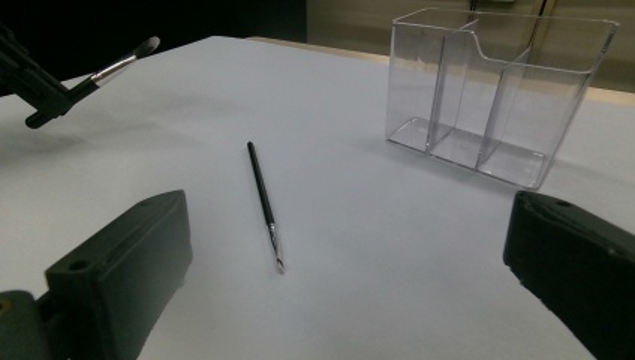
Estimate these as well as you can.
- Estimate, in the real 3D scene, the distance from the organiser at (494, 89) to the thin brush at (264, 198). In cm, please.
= 17.1
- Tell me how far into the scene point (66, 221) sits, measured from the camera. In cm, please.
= 23.3
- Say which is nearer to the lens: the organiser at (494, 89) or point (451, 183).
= organiser at (494, 89)
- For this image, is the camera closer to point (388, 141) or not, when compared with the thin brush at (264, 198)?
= no
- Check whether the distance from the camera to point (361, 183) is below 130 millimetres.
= no
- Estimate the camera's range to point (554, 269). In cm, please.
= 7.0
